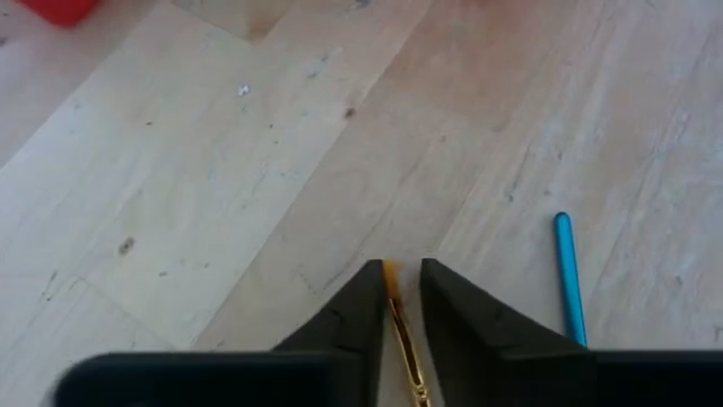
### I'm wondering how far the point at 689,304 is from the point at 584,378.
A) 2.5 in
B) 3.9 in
B

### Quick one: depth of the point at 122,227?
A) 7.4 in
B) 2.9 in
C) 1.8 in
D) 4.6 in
D

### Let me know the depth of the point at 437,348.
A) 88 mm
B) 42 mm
A

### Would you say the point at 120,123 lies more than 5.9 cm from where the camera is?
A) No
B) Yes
B

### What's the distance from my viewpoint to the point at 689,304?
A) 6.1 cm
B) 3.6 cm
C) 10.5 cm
C

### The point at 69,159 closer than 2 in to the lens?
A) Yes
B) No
B

